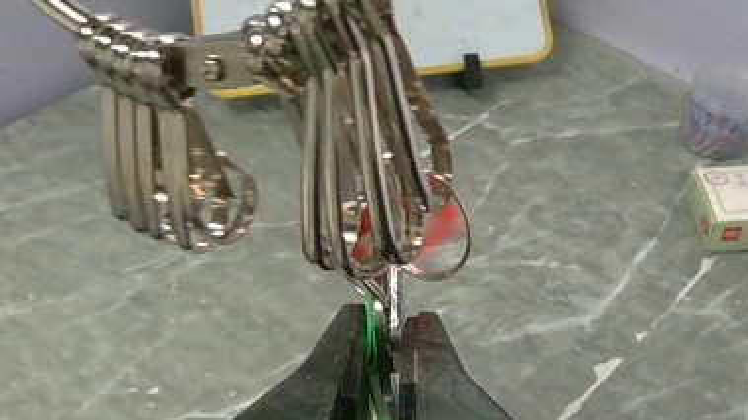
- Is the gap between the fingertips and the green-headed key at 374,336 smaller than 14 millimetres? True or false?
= False.
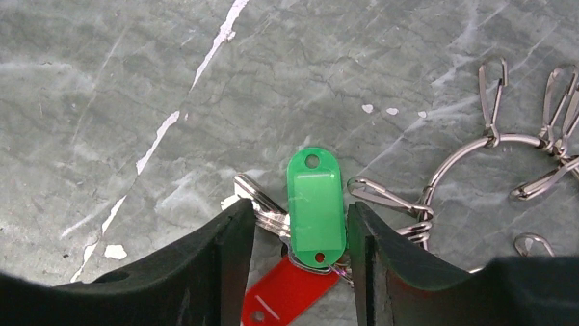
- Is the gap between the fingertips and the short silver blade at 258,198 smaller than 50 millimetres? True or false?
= True.
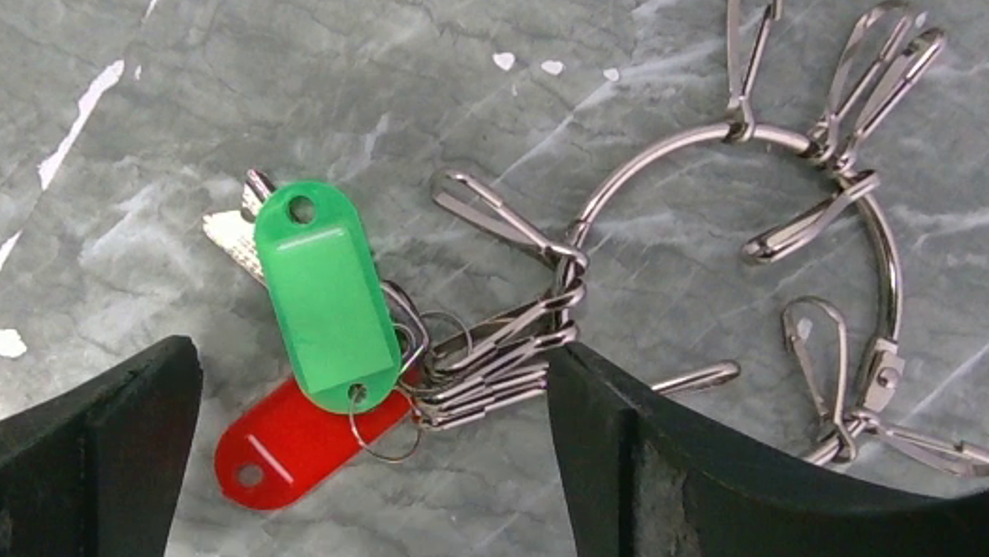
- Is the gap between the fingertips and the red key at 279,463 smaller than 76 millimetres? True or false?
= True.
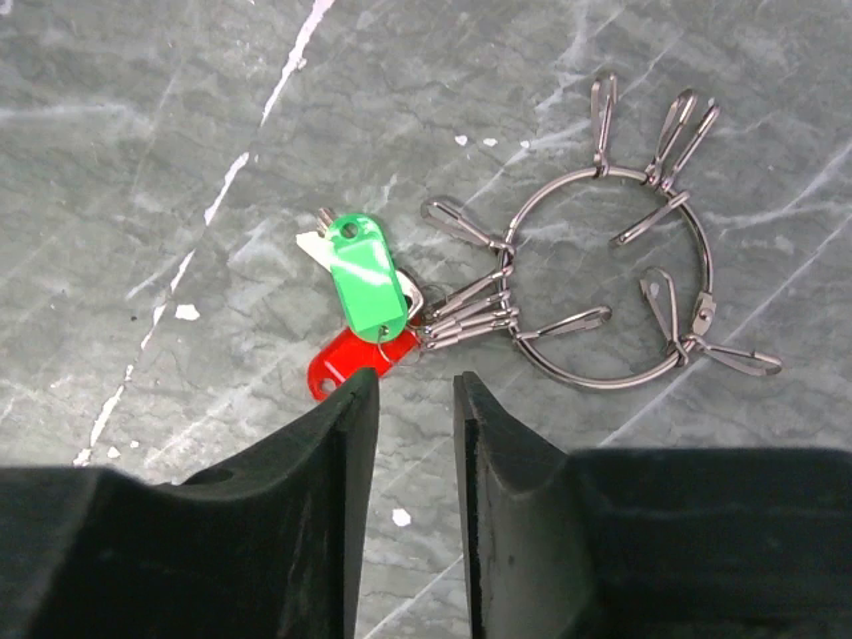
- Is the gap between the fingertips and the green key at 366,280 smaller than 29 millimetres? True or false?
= False.
